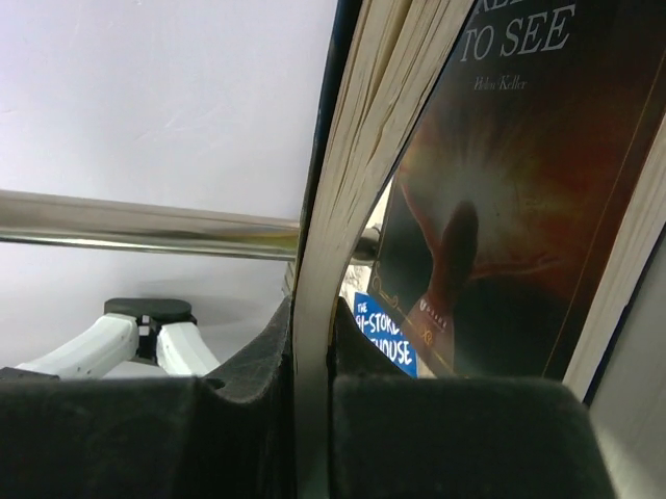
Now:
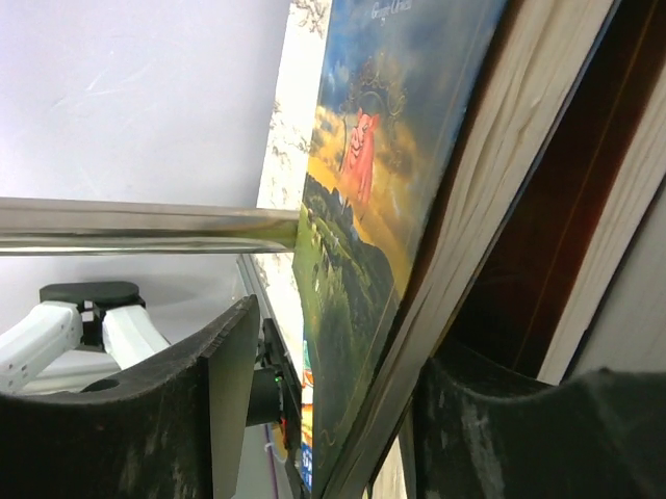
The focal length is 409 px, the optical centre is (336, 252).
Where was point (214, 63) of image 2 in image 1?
[276, 105]
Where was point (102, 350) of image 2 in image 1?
[155, 363]
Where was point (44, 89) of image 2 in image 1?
[130, 125]
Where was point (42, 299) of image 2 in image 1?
[106, 311]
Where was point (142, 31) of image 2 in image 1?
[217, 77]
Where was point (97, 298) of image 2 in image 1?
[154, 313]
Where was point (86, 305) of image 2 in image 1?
[144, 319]
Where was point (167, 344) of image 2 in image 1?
[215, 359]
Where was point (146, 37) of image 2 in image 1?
[220, 82]
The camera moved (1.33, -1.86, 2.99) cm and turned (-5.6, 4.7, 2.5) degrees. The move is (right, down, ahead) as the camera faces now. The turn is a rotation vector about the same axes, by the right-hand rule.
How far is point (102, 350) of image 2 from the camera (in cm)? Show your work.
In image 1: (155, 363)
Lens distortion: small
Corrected for the turn = (155, 363) rotated by (5.6, -4.7, -2.5) degrees = (122, 333)
Shift in x = 122 − 102 = 20 px
Pixels from centre = 122 − 336 = -214 px
Depth = (focal length × move right − pixels from centre × move ahead) / shift = (409 × 1.33 − (-214) × 2.99) / 20 = (543.97 − (-639.86)) / 20 = 1183.83 / 20 = 59.2 cm
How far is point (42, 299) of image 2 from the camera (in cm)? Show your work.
In image 1: (106, 311)
Lens distortion: small
Corrected for the turn = (106, 311) rotated by (5.6, -4.7, -2.5) degrees = (65, 284)
Shift in x = 65 − 42 = 23 px
Pixels from centre = 65 − 336 = -271 px
Depth = (focal length × move right − pixels from centre × move ahead) / shift = (409 × 1.33 − (-271) × 2.99) / 23 = (543.97 − (-810.29)) / 23 = 1354.26 / 23 = 58.9 cm
